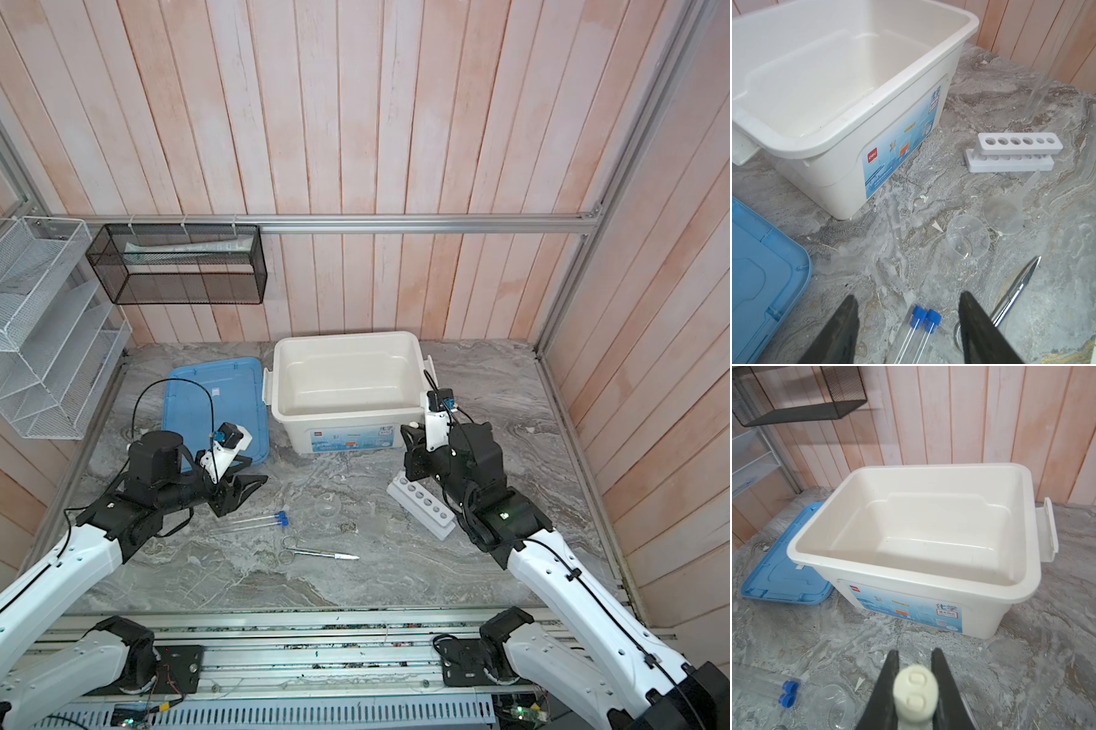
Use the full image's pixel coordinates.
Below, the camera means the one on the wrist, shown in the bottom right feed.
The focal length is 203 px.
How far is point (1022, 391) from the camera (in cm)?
39.1
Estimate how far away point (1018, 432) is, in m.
0.435
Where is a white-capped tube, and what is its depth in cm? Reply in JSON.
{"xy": [914, 687], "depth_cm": 6.7}
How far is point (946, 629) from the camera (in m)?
0.324
